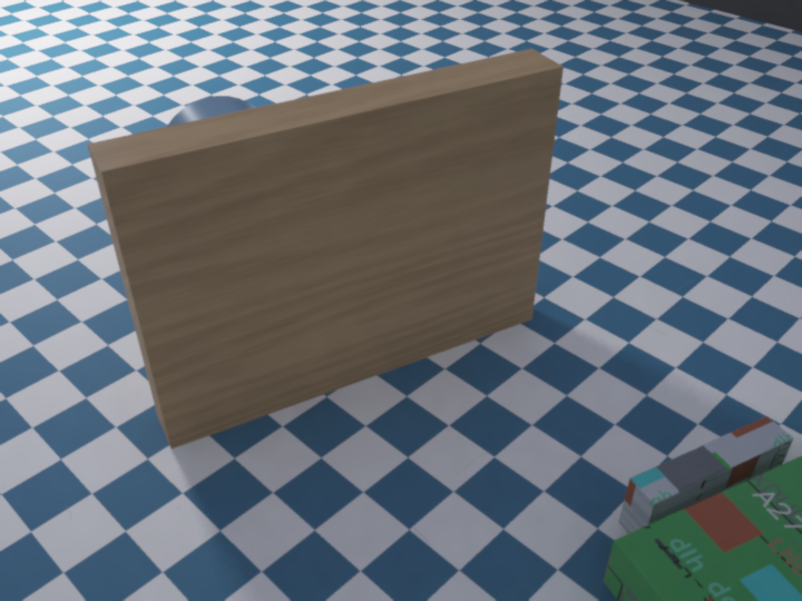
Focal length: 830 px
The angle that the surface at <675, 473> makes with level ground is 0°.
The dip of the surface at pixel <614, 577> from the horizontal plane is 90°.
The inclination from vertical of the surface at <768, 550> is 90°.
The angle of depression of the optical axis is 38°.
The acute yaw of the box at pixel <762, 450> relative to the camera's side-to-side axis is 27°.
